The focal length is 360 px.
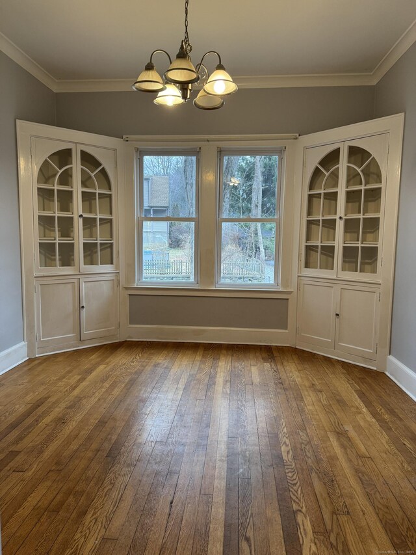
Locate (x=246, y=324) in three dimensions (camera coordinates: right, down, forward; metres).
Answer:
(0.49, 0.61, 4.59)

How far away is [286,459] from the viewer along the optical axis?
2195mm

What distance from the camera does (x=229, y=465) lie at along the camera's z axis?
83.7 inches

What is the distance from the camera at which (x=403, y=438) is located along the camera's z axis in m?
2.44

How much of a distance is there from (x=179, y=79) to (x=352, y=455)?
257 centimetres

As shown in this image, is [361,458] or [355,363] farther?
[355,363]

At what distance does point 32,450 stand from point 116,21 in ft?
11.4

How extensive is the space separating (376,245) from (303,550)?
9.88 feet

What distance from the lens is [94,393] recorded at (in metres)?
3.10

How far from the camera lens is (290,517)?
174 centimetres

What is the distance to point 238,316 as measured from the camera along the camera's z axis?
458cm

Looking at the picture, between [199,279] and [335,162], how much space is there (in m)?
2.13

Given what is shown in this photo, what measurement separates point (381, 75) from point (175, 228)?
289cm

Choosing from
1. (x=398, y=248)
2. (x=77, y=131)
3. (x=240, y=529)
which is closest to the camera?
(x=240, y=529)

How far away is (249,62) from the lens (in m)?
3.86

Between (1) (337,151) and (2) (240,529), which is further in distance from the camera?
(1) (337,151)

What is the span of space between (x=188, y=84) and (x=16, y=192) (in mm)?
2382

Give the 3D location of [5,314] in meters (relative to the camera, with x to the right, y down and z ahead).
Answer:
(-2.03, 0.37, 3.60)

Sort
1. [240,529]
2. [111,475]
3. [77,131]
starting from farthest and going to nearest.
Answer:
[77,131] → [111,475] → [240,529]

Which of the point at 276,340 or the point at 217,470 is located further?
the point at 276,340

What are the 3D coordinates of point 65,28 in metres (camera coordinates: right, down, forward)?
(-1.30, -2.27, 3.28)

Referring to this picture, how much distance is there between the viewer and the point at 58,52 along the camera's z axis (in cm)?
367

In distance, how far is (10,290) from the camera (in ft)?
12.0
